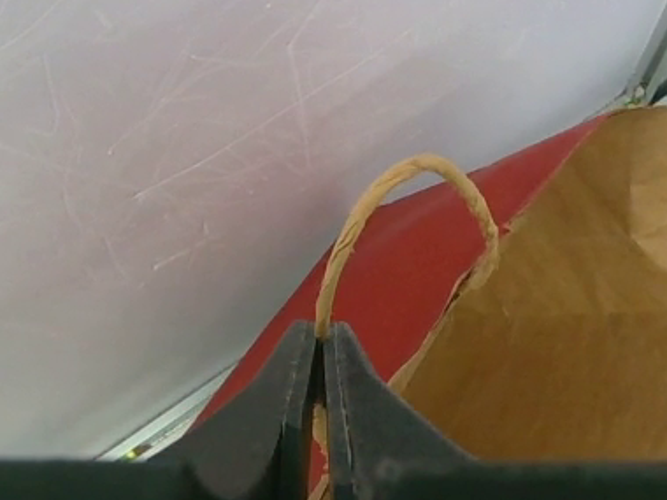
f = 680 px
Q: From the camera, how far is the spot at (401, 4)?
A: 36.1 centimetres.
Q: How far is the spot at (471, 62) from where the picture was taken?
A: 44.7 centimetres.
Q: For this image, determine the depth of the spot at (200, 51).
A: 30.0 centimetres.
Q: Which object, the spot at (225, 25) or the spot at (425, 41), has more distance to the camera?
A: The spot at (425, 41).
Q: Estimate, in the real 3D scene, the distance from the spot at (225, 25) to the spot at (200, 51).
A: 1.6 centimetres.
Q: From the camera, how far is the spot at (243, 430)?
A: 8.7 centimetres.
Q: please estimate depth for the spot at (99, 4)
A: 25.3 centimetres.
